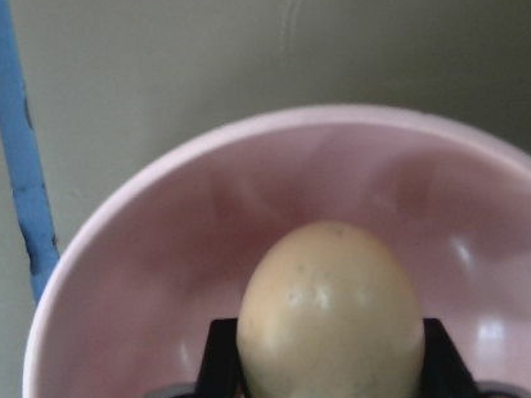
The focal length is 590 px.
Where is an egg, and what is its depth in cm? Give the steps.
Pixel: (331, 325)
Endpoints: (237, 334), (423, 334)
Apparent span = 423 - 237 = 186 px
True span ~ 4.3 cm
Distance from the camera = focal length * true span / apparent span = 590 * 4.3 / 186 = 13.6 cm
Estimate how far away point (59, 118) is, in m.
0.17
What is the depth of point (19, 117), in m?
0.17
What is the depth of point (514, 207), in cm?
13.4
